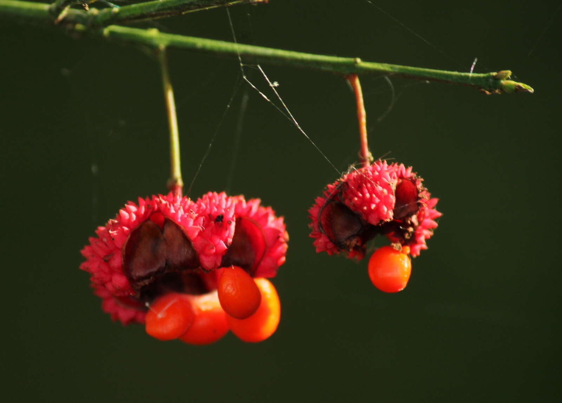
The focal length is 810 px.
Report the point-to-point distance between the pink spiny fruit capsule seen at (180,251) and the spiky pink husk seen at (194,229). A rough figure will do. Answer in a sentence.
The actual distance between the pink spiny fruit capsule seen at (180,251) and the spiky pink husk seen at (194,229) is close to 3 millimeters.

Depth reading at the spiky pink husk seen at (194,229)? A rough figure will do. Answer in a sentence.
The distance from the camera to the spiky pink husk seen at (194,229) is 73 millimeters.

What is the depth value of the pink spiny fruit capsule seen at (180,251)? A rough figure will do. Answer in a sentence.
The range from the camera to the pink spiny fruit capsule seen at (180,251) is 74 millimeters.

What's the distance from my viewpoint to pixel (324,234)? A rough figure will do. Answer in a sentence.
In camera coordinates, pixel (324,234) has a depth of 77 millimeters.

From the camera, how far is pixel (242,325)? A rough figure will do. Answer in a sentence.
The camera's distance to pixel (242,325) comes out to 80 millimeters.

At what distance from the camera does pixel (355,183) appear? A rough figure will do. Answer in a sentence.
Pixel (355,183) lies at roughly 76 millimeters from the camera.

